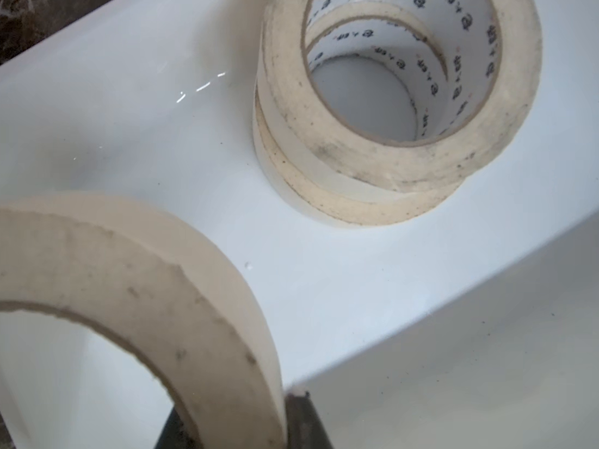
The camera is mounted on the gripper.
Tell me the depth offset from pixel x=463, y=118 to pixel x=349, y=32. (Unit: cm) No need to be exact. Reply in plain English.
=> Compared with pixel x=463, y=118, pixel x=349, y=32 is farther from the lens by 4 centimetres.
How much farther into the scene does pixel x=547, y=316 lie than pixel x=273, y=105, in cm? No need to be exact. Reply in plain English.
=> Along the viewing axis, pixel x=547, y=316 lies beyond pixel x=273, y=105 by 9 centimetres.
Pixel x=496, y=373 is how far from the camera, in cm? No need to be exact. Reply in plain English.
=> The depth of pixel x=496, y=373 is 22 centimetres.
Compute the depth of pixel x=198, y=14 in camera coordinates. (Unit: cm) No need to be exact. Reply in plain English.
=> Relative to the camera, pixel x=198, y=14 sits at a depth of 16 centimetres.
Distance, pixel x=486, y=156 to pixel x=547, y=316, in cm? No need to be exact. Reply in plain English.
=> In the real scene, pixel x=486, y=156 and pixel x=547, y=316 are separated by 13 centimetres, point to point.
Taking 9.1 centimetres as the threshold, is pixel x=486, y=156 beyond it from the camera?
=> Yes.
